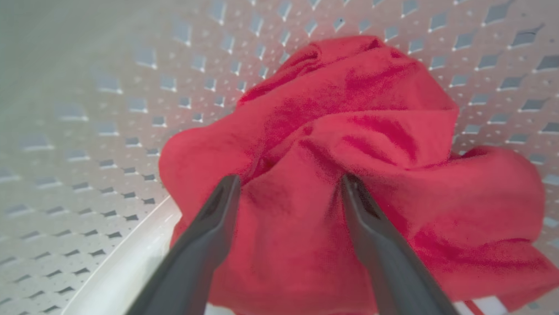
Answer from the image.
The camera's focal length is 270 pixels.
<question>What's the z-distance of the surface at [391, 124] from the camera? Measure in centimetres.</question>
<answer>10 cm.</answer>
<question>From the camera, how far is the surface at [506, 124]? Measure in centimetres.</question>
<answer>10 cm.</answer>
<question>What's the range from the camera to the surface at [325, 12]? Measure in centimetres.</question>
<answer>11 cm.</answer>
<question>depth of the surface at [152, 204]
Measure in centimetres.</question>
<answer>16 cm.</answer>
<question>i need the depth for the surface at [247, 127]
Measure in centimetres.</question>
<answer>11 cm.</answer>
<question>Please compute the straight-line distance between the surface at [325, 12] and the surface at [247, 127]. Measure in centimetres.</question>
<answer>6 cm.</answer>
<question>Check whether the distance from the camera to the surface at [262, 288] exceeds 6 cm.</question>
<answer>Yes.</answer>
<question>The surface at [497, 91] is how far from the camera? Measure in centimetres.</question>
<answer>10 cm.</answer>
